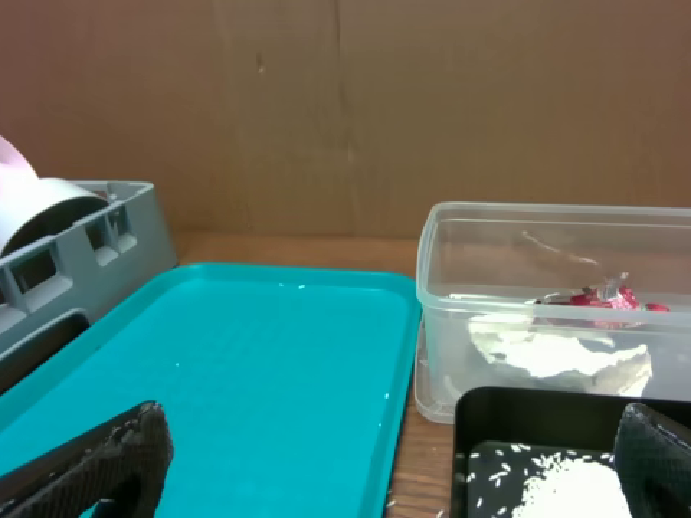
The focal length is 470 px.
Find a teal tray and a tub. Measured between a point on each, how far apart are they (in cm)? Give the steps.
Teal tray: pixel (251, 376), depth ≈ 38.6 cm
Tub: pixel (609, 229), depth ≈ 43.6 cm
Offset in the image plane ≈ 34.4 cm
Depth offset = 43.6 - 38.6 = 5.0 cm
Straight-line distance = √(offset in the image plane² + depth offset²) = √(34.4² + 5.0²) = 34.8 cm
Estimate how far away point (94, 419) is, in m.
0.345
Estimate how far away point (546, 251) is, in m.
0.456
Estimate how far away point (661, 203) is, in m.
0.562
